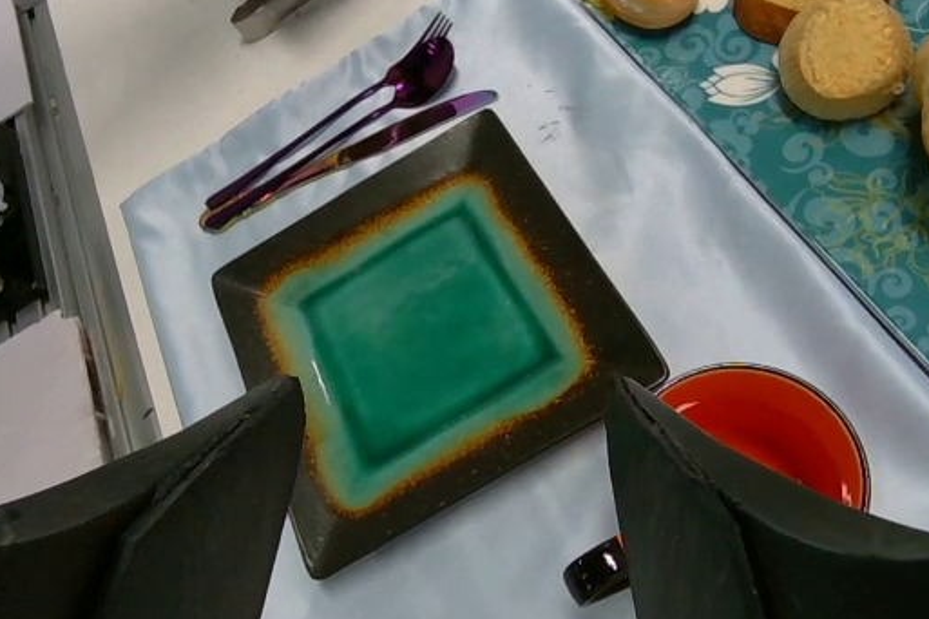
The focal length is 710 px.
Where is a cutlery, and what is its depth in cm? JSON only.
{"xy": [216, 221], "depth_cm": 49.8}
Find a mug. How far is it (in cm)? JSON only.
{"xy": [766, 413], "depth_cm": 29.4}
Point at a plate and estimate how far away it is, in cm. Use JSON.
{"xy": [450, 323], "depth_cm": 40.4}
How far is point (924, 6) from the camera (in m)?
0.404
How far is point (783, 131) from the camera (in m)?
0.399
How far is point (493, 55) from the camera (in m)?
0.484
